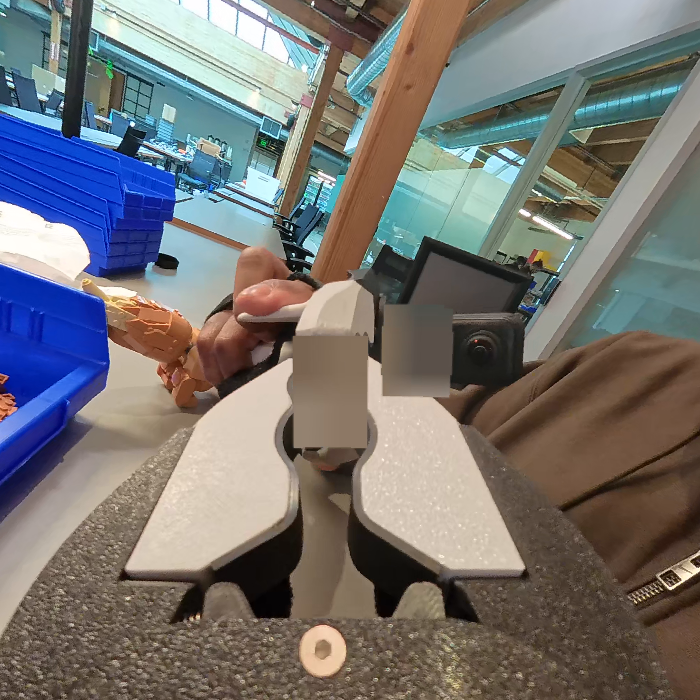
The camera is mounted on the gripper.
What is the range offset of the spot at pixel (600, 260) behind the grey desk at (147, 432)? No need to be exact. 177 centimeters, approximately.
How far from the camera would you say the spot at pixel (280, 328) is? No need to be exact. I'd estimate 22 centimeters.
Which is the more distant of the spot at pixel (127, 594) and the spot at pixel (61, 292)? The spot at pixel (61, 292) is farther.
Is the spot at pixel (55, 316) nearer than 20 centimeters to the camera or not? no
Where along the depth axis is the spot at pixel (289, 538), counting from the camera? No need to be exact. Estimated at 7 centimeters.
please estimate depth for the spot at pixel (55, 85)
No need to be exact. 517 centimeters.
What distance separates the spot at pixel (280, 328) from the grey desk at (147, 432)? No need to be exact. That's roughly 20 centimeters.
